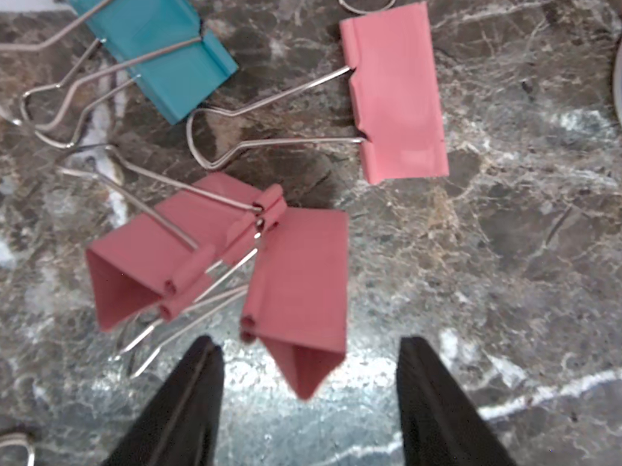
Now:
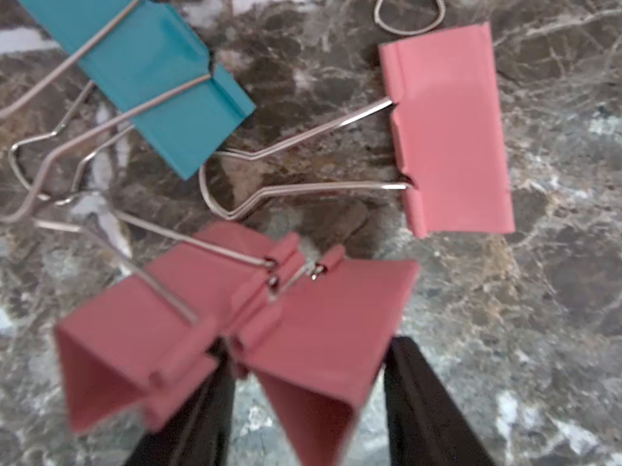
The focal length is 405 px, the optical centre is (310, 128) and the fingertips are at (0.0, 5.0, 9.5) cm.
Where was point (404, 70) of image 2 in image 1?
[359, 40]
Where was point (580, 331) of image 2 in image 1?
[509, 275]
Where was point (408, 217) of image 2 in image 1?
[364, 168]
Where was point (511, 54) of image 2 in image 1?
[450, 35]
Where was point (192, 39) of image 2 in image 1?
[186, 7]
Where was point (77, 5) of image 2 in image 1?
out of view
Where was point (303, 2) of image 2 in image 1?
out of view
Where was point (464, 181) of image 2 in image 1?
[409, 135]
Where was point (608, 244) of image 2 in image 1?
[531, 200]
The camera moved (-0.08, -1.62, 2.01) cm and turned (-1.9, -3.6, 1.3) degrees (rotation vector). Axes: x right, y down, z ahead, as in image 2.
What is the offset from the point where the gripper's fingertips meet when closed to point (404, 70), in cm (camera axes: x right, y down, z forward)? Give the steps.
Same point in image 1: (359, 40)
Lens distortion: small
Without the rotation = (359, 40) rotated by (1.9, 3.6, -1.3) degrees = (383, 24)
Disparity in y = 24 - 70 = -46 px
Pixels from centre = 24 - 128 = -104 px
Depth = (focal length * move down - pixels from centre * move ahead) / disparity = (405 * (-1.62) - (-104) * 2.01) / (-46) = (-656.1 - (-209.04)) / (-46) = -447.06 / (-46) = 9.7 cm
Right of the camera = (x - centre x) * depth / focal length = (404 - 310) * 9.7 / 405 = 2.3 cm
Down from the camera = (y - centre y) * depth / focal length = (70 - 128) * 9.7 / 405 = -1.4 cm
From the fingertips = (right, down, depth) - fingertips = (2.3, -1.4, 9.7) - (0.0, 5.0, 9.5) = (2.3, -6.4, 0.2) cm
Is that point where the fingertips would close? no
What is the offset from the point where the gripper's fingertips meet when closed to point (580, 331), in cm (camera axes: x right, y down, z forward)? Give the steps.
Same point in image 1: (509, 275)
Lens distortion: small
Without the rotation = (509, 275) rotated by (1.9, 3.6, -1.3) degrees = (542, 260)
Disparity in y = 260 - 331 = -71 px
Pixels from centre = 260 - 128 = 132 px
Depth = (focal length * move down - pixels from centre * move ahead) / disparity = (405 * (-1.62) - 132 * 2.01) / (-71) = (-656.1 - 265.32) / (-71) = -921.42 / (-71) = 13.0 cm
Right of the camera ≈ 8.7 cm
Down from the camera ≈ 6.1 cm
From the fingertips = (right, down, depth) - fingertips = (8.7, 6.1, 13.0) - (0.0, 5.0, 9.5) = (8.7, 1.1, 3.5) cm
Is that point where the fingertips would close? no
